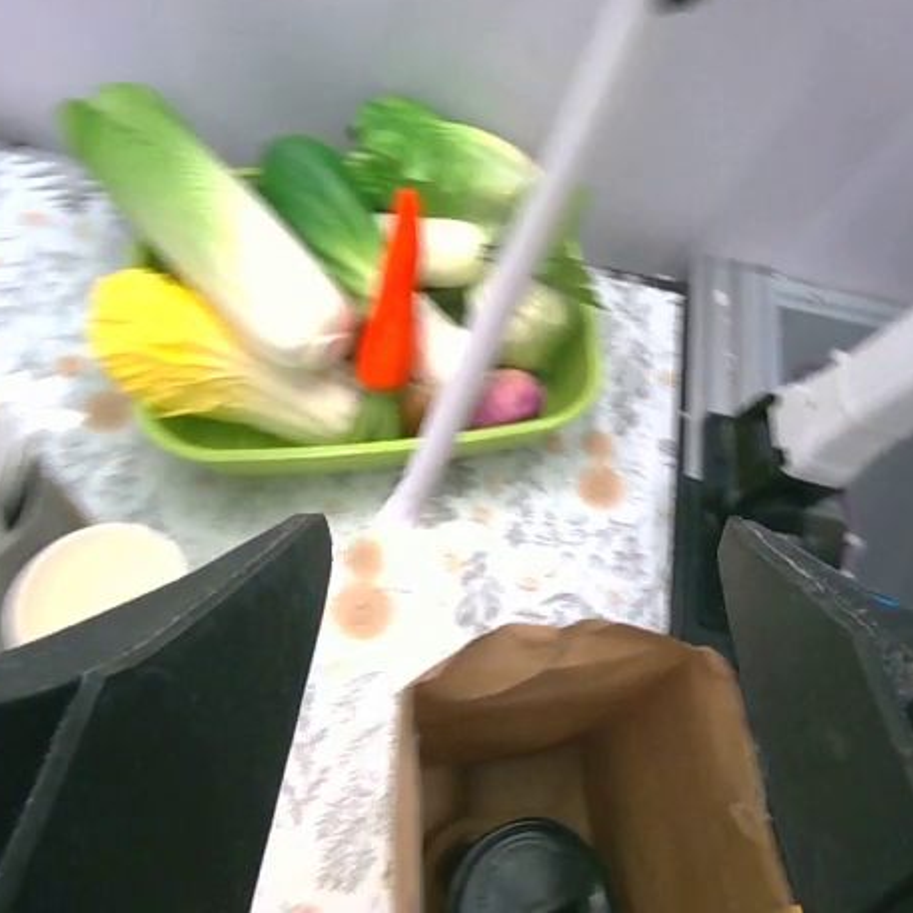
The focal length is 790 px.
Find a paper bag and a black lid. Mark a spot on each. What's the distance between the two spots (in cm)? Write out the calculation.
Paper bag: pixel (594, 758), depth ≈ 50.7 cm
Black lid: pixel (528, 868), depth ≈ 40.1 cm
Gap across the image ≈ 4.5 cm
Depth gap = 50.7 - 40.1 = 10.6 cm
Straight-line distance = √(gap across the image² + depth gap²) = √(4.5² + 10.6²) = 11.5 cm
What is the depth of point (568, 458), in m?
0.678
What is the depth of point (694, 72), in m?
0.638
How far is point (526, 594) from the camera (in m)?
0.614
